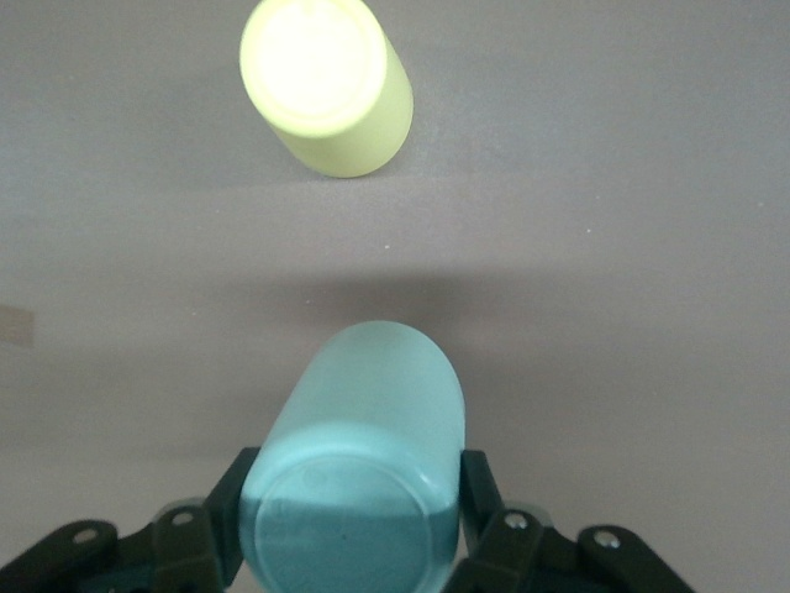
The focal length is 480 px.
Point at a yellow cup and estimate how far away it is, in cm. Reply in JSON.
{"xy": [325, 77], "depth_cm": 17.8}
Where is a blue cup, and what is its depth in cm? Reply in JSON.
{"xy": [349, 503], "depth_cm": 12.0}
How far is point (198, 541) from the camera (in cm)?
10.5
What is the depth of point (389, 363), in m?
0.165
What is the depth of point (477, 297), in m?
0.275
